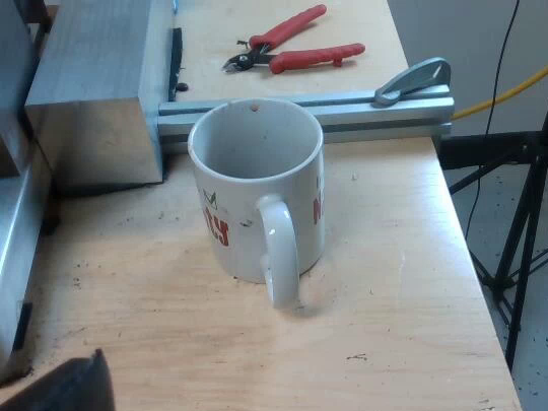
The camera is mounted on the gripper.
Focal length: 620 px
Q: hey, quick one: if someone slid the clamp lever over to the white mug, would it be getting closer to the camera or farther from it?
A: Closer
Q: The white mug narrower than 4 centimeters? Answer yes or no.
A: No
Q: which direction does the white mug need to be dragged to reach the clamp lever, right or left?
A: Right
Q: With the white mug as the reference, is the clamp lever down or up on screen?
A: Up
